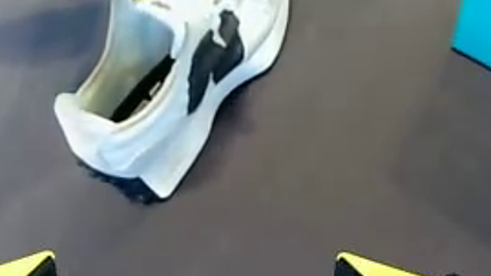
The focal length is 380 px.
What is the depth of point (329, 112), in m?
0.320
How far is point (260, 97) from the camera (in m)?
0.352
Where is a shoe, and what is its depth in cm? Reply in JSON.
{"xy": [181, 46], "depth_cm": 28.8}
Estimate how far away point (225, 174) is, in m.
0.329
